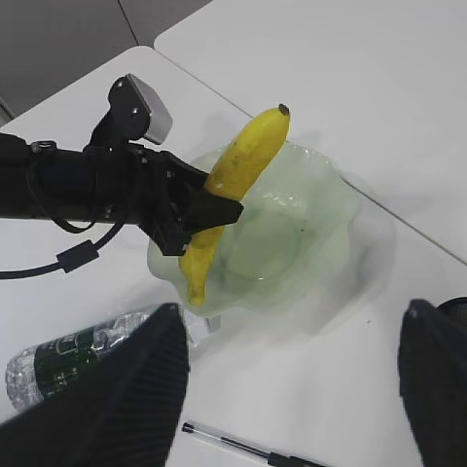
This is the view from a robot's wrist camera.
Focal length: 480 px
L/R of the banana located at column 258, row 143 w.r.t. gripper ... Left.
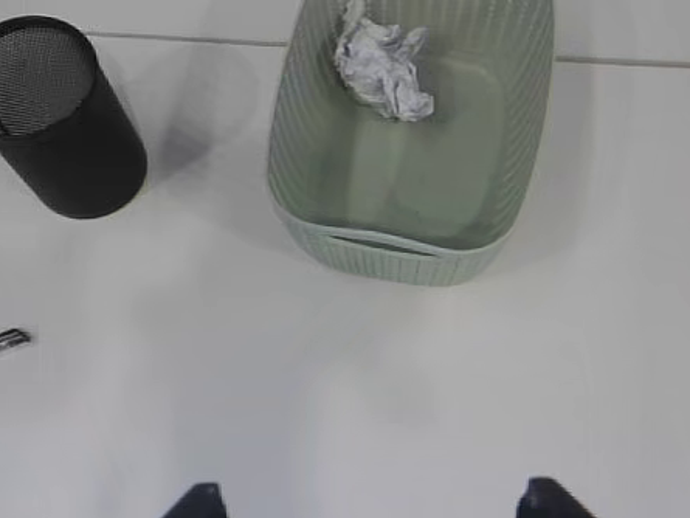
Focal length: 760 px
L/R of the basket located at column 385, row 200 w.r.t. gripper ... Right.
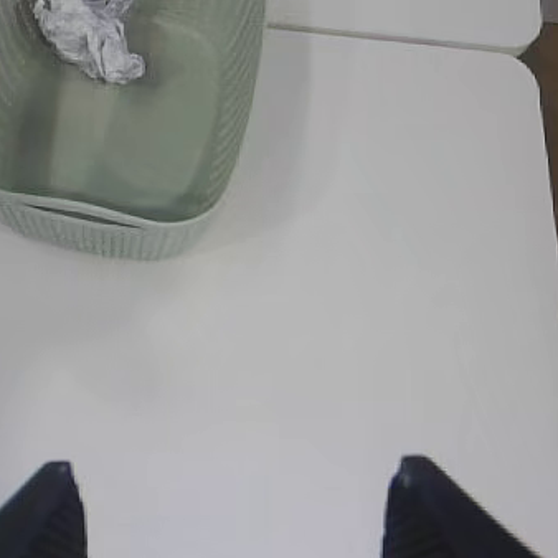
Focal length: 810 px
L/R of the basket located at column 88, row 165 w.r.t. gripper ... Left.
